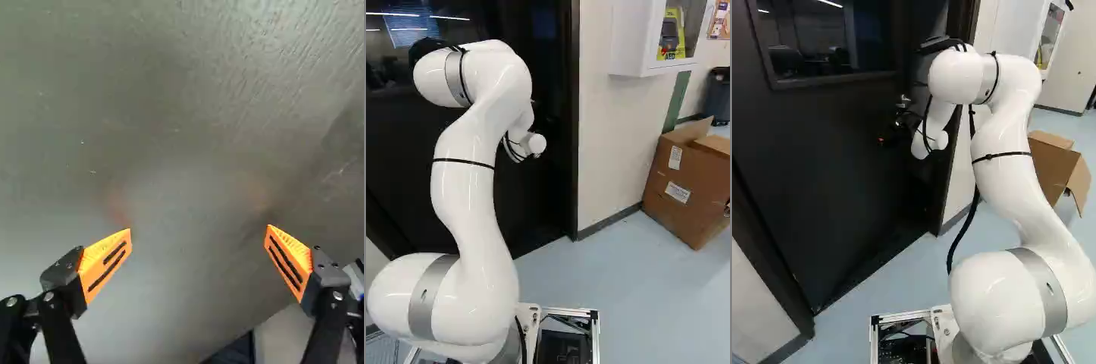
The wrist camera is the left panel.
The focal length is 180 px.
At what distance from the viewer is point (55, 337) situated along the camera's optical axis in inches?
3.17

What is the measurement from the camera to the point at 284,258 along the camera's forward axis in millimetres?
140

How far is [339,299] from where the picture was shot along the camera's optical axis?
0.09 m

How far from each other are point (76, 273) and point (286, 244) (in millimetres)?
150

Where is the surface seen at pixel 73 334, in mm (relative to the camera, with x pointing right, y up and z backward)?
(-51, -73, -85)

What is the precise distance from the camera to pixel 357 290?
43.8 cm

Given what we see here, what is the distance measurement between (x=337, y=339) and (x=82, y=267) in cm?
14.7

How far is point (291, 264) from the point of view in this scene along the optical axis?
12.7 cm

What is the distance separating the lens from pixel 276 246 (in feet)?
0.50

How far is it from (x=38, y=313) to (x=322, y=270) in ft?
0.56

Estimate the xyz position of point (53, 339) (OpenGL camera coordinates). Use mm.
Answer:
(-60, -74, -83)

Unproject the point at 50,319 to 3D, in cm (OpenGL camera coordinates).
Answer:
(-6.6, -6.9, -9.0)

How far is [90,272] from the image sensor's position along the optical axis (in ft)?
0.40

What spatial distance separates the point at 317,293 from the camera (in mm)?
100

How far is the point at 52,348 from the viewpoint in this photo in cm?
7.9
